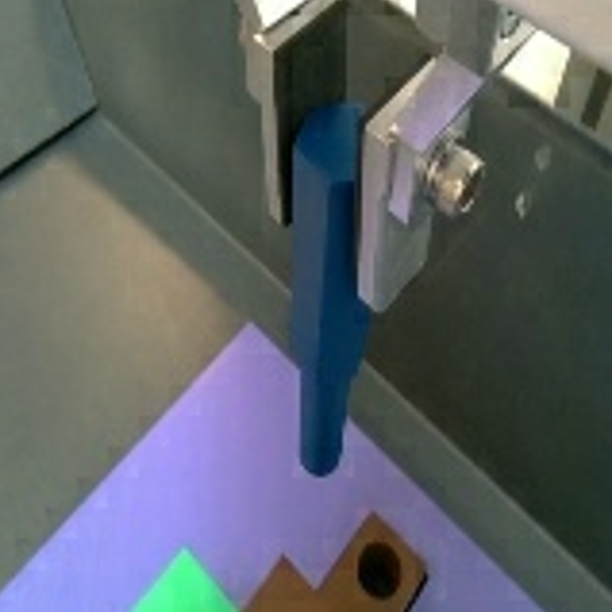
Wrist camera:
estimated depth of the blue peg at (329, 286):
5.9 in.
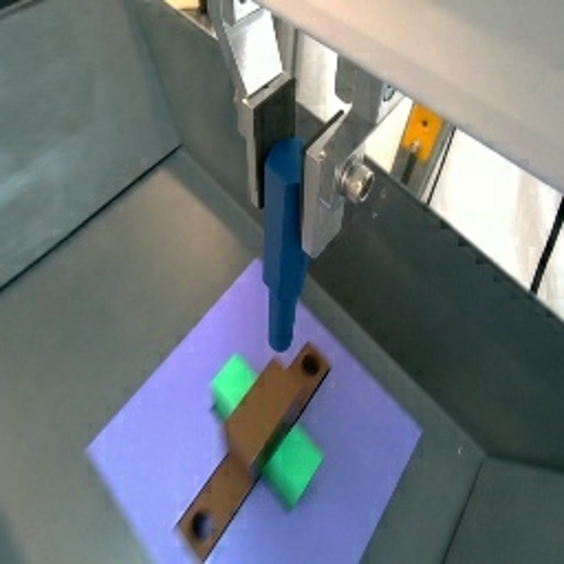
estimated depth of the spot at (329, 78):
19.8 in.
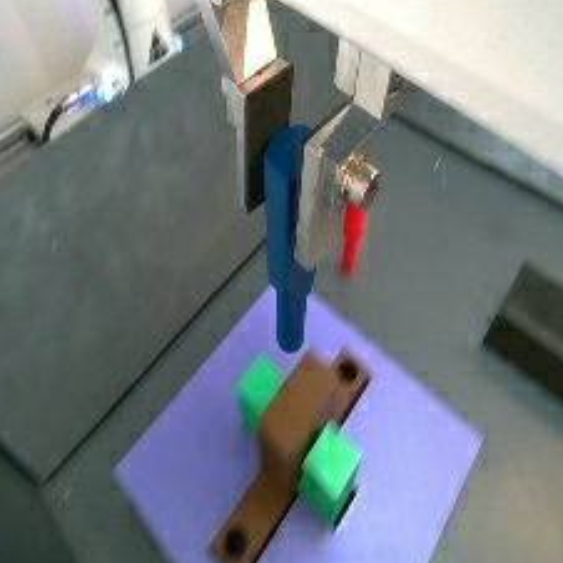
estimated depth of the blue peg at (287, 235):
6.1 in.
